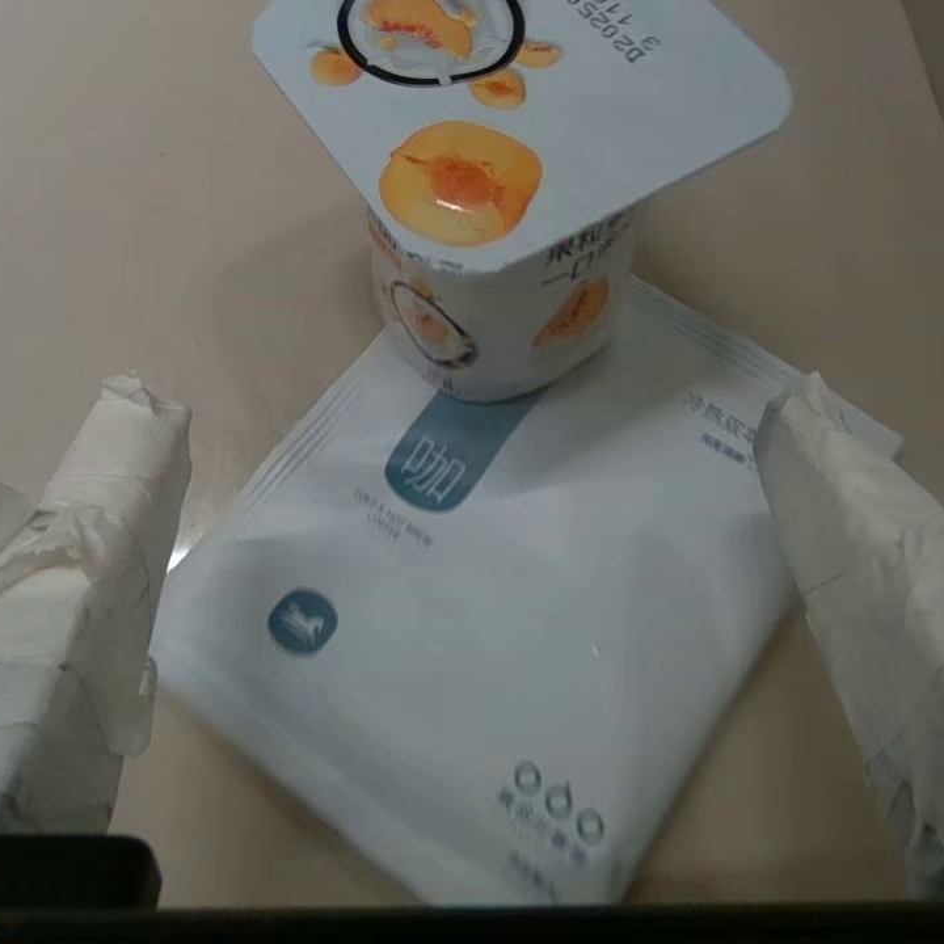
the white packet seen at column 473, row 605 width (real)	3.5 inches
depth at the white packet seen at column 473, row 605	5.7 inches
distance camera to the lid	4.3 inches
